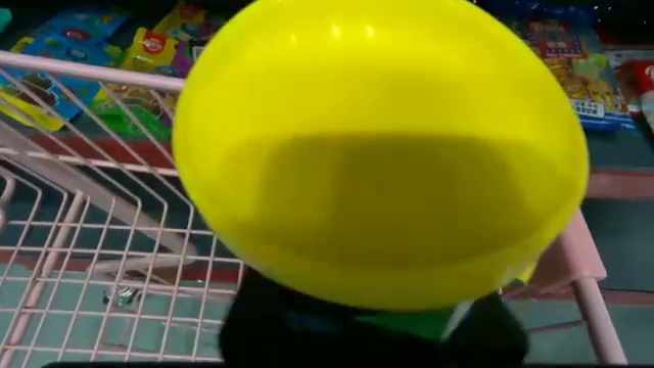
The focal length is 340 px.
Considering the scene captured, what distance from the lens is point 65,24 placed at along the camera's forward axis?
0.490 meters

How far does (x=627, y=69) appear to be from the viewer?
1.521 ft

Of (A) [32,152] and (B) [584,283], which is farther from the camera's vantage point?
(A) [32,152]

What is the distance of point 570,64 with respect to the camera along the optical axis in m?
0.458

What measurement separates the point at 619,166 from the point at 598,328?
1.332 feet

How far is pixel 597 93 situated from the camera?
43.5cm

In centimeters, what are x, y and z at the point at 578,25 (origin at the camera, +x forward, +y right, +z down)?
(49.3, 37.1, -24.5)

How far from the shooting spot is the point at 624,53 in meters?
0.497

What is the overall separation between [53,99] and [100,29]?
147 mm

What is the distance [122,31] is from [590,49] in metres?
0.693

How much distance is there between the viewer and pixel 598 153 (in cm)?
42.7

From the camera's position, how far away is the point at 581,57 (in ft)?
1.520

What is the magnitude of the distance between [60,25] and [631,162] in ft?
2.672

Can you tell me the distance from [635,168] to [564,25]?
0.758ft

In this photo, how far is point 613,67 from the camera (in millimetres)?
474

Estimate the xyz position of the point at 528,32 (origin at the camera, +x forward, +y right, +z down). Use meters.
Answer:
(0.485, 0.292, -0.231)

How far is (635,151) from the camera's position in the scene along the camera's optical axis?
43.0cm

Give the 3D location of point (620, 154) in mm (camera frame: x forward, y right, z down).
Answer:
(427, 375, -45)

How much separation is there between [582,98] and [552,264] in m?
0.394
